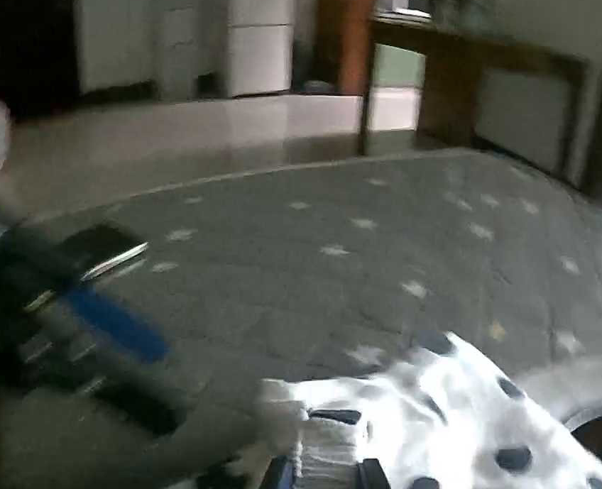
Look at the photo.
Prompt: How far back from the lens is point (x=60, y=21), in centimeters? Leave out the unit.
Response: 384.9

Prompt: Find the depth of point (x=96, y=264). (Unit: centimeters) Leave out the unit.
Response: 43.7

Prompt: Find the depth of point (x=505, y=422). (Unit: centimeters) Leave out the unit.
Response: 26.8

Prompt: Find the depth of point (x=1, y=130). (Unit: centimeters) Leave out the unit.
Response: 268.2

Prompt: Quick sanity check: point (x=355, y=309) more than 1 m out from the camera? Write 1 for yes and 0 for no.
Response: 0

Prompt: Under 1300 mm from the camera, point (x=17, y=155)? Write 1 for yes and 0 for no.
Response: 0

